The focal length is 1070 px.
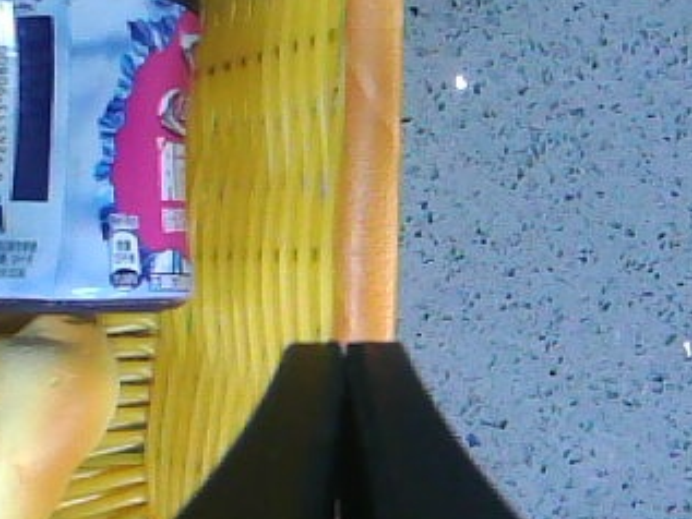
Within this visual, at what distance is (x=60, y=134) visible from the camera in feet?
0.661

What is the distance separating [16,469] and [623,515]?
0.156 m

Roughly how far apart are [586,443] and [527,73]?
0.097 metres

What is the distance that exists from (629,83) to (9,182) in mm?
166

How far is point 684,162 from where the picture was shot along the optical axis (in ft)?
0.949

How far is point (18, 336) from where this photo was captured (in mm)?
222

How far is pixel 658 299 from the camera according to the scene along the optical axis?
0.944 ft

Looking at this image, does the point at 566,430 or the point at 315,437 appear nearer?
the point at 315,437

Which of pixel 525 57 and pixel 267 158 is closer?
pixel 267 158

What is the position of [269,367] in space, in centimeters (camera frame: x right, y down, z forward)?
(-1.5, 2.1, 21.4)

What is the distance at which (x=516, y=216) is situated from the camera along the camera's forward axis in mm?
279

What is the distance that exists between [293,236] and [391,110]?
0.103 ft

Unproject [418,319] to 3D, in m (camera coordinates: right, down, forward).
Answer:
(0.018, 0.015, 0.273)

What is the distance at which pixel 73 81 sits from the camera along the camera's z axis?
0.202 metres

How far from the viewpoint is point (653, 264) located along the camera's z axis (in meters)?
0.287

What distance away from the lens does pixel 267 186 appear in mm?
216

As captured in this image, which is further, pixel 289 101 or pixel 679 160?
pixel 679 160

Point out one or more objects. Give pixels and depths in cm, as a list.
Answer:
- jar [73, 129]: 20.2 cm
